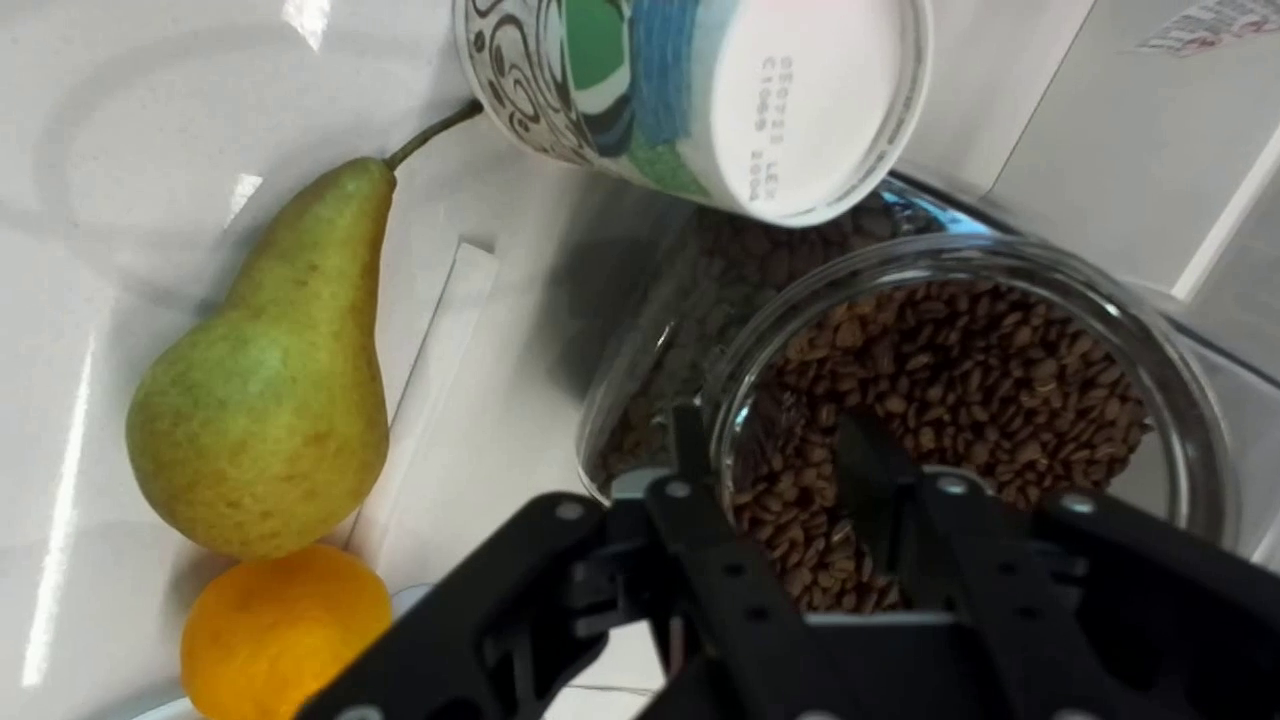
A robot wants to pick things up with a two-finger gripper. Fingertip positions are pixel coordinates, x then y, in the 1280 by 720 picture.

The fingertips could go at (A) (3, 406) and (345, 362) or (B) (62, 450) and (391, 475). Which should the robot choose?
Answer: B

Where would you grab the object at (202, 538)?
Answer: [[111, 332], [413, 441]]

